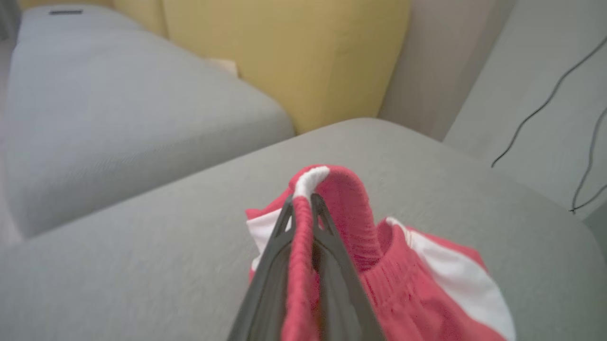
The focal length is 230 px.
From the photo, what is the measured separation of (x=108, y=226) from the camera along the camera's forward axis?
0.227 m

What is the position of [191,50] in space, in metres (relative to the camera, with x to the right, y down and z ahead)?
(-0.507, -0.592, 1.027)

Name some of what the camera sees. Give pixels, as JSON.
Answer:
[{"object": "red band", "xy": [303, 209]}]

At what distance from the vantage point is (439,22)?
1.963ft

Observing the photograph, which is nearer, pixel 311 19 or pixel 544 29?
pixel 311 19

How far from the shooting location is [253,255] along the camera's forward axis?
0.697 ft

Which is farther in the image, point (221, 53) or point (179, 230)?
point (221, 53)

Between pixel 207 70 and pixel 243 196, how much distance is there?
0.602 m

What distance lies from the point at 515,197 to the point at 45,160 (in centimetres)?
74.6

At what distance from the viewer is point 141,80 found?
54.5 centimetres

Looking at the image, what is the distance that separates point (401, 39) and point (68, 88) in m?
0.820

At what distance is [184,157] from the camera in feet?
1.455

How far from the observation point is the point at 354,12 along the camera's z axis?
0.487 meters

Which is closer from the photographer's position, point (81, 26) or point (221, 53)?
point (221, 53)

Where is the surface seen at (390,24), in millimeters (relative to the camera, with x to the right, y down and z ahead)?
(218, -393, 567)

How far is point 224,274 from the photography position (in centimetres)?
19.6

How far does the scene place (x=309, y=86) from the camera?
59.4 centimetres

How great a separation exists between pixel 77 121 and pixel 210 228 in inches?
15.03
